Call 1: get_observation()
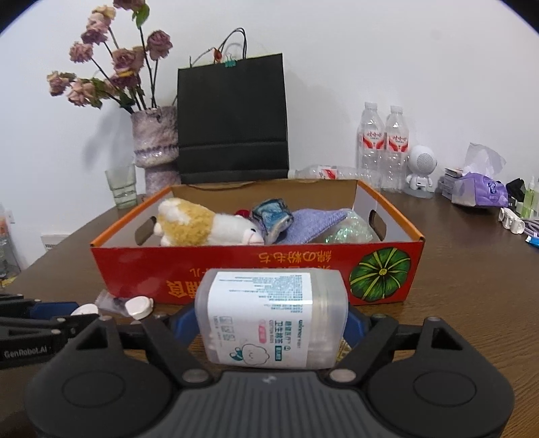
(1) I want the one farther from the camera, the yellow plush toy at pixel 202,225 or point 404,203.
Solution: point 404,203
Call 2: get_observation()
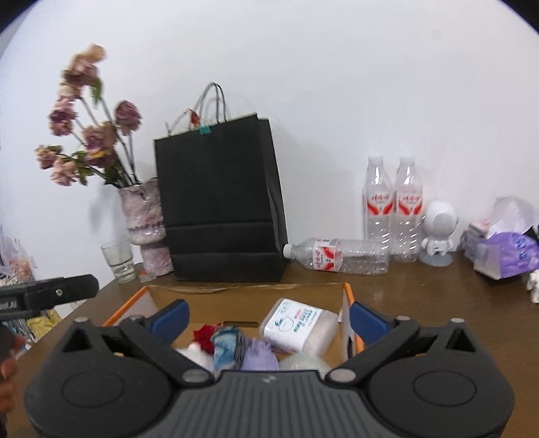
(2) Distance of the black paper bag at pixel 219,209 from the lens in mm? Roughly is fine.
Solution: roughly 496 mm
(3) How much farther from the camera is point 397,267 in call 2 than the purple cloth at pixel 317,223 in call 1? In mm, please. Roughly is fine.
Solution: 237 mm
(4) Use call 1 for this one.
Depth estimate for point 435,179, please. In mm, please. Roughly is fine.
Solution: roughly 603 mm
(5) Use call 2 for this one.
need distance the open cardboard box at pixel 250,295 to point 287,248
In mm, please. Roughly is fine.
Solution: roughly 215 mm
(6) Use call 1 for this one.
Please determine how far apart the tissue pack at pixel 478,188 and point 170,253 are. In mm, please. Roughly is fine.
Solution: roughly 615 mm
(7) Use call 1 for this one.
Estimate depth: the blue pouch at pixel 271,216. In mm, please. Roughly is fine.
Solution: roughly 310 mm
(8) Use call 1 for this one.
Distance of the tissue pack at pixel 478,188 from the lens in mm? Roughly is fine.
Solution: roughly 417 mm
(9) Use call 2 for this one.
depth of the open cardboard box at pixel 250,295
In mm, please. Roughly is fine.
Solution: roughly 366 mm
